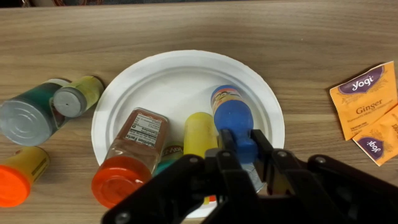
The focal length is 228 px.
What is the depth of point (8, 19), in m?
0.22
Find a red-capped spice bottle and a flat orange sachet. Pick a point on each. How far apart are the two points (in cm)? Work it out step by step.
Red-capped spice bottle: pixel (144, 128), depth: about 22.3 cm
Flat orange sachet: pixel (362, 107), depth: about 25.8 cm
Gap across the image: about 23.8 cm
Depth gap = 25.8 - 22.3 = 3.5 cm
Total distance = sqrt(gap across the image^2 + depth gap^2) = sqrt(23.8^2 + 3.5^2) = 24.1 cm
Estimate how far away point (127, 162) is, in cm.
17.2
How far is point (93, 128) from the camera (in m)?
0.25
